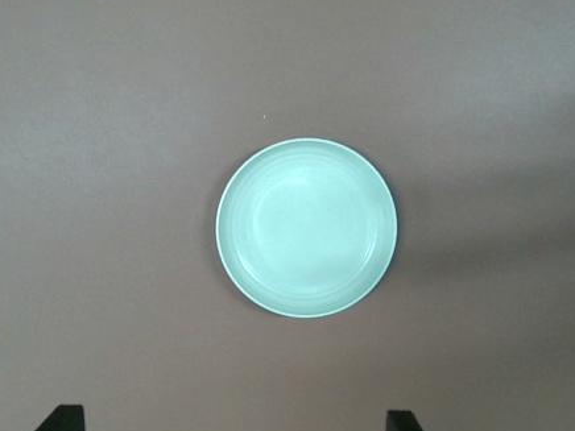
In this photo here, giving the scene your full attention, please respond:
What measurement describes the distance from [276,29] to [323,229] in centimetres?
20.7

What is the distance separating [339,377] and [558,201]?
0.295 meters

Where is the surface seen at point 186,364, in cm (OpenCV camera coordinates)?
(-11.2, 16.5, 55.3)

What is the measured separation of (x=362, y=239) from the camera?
53.8cm

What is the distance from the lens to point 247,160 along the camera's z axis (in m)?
0.530

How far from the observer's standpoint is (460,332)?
55.4 centimetres

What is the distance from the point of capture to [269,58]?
1.719ft

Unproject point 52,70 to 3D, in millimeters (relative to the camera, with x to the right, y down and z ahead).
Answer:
(-240, -147, 520)

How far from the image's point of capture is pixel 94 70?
1.708 ft

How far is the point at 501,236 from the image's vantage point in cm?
54.3

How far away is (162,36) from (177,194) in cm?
15.9

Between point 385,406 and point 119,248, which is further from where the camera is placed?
point 385,406

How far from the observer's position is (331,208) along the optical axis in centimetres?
53.8

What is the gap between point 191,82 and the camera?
0.524 metres

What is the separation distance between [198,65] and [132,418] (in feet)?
1.284

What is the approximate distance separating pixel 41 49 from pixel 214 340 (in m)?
0.351

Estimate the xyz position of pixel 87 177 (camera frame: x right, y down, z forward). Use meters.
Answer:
(-0.210, -0.040, 0.531)

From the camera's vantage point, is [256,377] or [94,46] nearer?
[94,46]

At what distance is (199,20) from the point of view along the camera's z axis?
518mm

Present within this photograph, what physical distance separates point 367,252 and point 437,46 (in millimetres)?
217

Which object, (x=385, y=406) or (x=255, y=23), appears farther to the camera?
(x=385, y=406)
